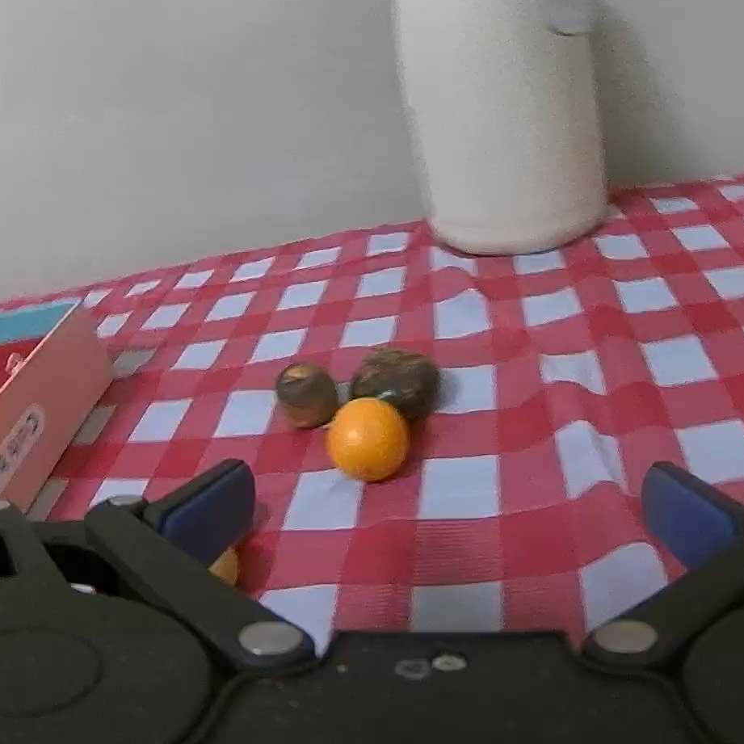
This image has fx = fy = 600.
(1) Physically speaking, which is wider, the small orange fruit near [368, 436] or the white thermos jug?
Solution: the white thermos jug
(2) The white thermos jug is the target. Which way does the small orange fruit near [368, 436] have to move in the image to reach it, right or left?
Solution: right
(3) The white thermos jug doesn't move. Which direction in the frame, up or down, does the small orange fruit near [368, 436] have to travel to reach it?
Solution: up
